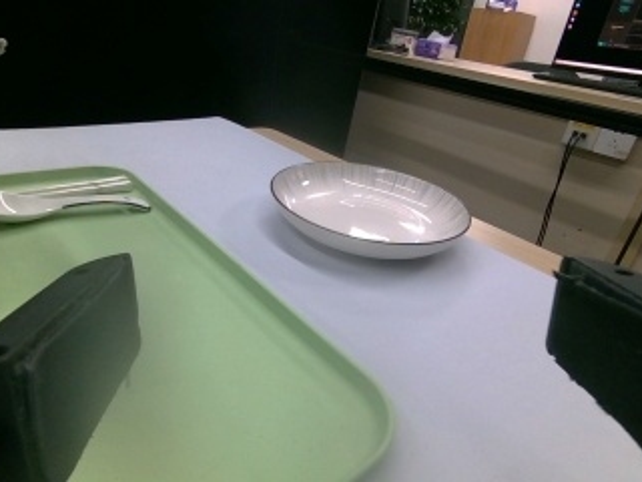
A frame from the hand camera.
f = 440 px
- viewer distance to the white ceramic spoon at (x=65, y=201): 359 mm
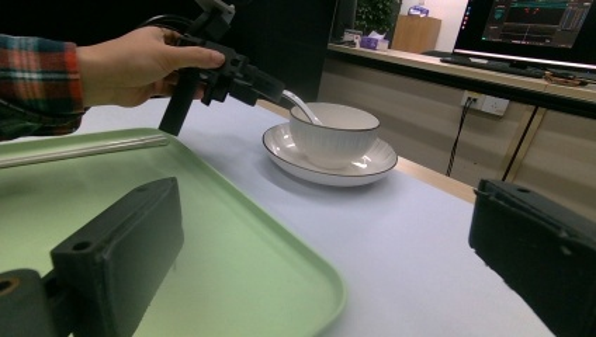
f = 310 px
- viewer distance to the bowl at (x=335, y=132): 338 mm
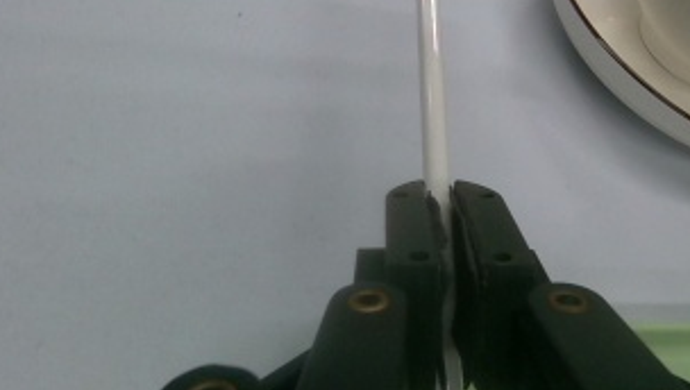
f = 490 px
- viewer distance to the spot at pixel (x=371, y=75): 199 mm
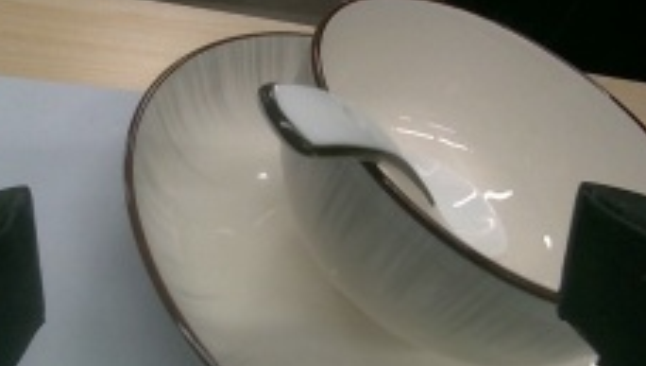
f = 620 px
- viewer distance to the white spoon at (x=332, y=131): 109 mm
